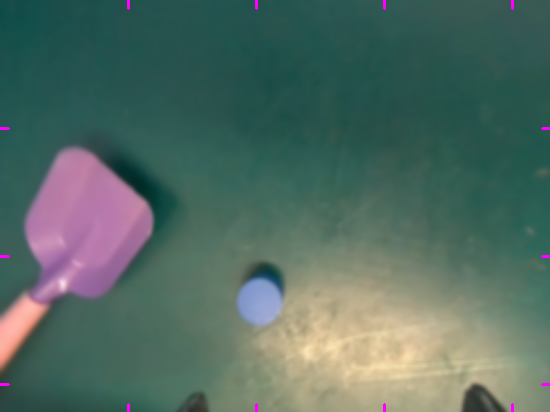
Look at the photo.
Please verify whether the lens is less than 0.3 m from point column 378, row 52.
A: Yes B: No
A

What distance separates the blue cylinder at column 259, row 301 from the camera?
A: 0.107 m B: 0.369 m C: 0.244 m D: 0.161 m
C

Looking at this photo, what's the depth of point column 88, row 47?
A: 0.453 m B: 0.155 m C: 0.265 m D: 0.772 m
C

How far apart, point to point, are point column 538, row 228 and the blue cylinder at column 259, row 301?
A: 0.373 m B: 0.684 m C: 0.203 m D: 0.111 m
C

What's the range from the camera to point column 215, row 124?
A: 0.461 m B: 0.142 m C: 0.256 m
C

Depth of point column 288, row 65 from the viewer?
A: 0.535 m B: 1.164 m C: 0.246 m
C

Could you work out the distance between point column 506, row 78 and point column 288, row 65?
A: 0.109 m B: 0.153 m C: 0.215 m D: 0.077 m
B

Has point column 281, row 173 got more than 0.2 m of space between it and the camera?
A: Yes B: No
A

